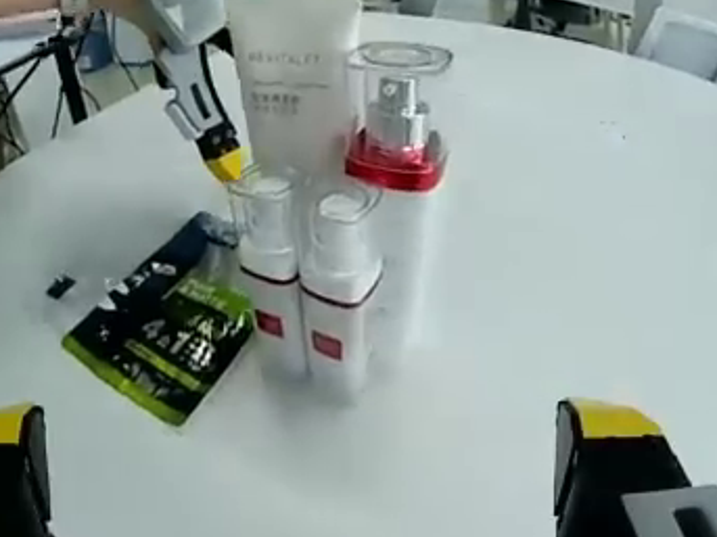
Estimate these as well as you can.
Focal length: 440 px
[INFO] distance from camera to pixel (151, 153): 436 millimeters
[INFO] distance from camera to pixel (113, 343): 246 millimeters
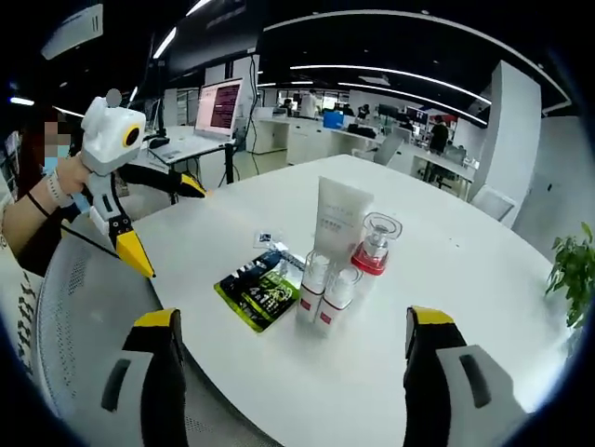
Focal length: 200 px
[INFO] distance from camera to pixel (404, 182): 836 millimeters
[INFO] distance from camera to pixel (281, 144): 3637 millimeters
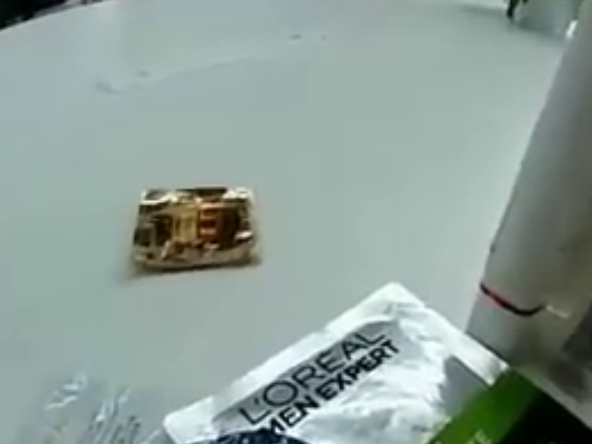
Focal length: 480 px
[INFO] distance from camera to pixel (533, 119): 403 millimeters
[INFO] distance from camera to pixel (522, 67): 558 millimeters
